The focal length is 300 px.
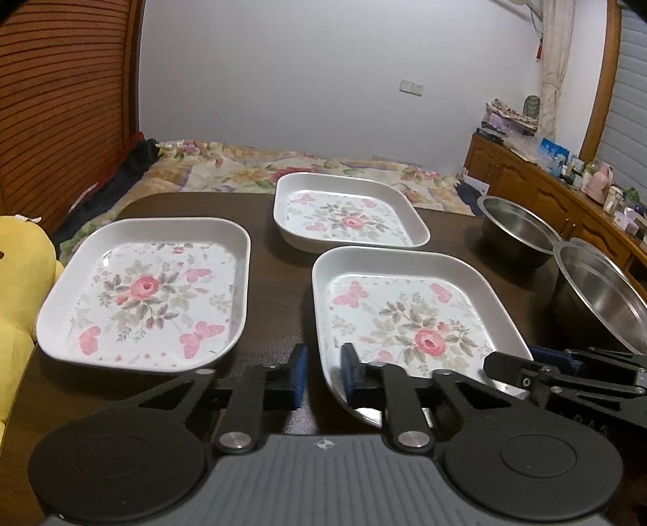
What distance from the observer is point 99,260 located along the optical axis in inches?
8.05

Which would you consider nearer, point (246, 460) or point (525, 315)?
point (246, 460)

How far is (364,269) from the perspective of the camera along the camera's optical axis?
23.9 centimetres

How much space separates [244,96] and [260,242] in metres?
1.906

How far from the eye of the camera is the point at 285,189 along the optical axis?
334 millimetres

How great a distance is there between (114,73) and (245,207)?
0.979 metres

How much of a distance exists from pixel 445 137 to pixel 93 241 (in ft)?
7.675

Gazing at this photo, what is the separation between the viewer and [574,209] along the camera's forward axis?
111.6 cm

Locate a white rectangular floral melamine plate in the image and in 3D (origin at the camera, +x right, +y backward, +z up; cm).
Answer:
(409, 320), at (6.1, -20.7, -4.1)

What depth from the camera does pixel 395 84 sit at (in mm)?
1790

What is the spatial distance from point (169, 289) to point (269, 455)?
0.178m

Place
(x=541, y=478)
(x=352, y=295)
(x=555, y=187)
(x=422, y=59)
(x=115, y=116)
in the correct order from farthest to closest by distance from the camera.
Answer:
(x=422, y=59) > (x=555, y=187) > (x=115, y=116) > (x=352, y=295) > (x=541, y=478)

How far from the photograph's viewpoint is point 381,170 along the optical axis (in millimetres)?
1317

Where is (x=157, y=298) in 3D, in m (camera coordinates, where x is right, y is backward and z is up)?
(-0.117, -0.189, -0.024)

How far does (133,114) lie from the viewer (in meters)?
0.910

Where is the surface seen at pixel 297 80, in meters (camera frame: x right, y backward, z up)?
(-0.171, -1.733, 1.208)

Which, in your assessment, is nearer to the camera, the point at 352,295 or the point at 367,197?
the point at 352,295

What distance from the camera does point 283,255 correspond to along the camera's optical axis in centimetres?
25.6
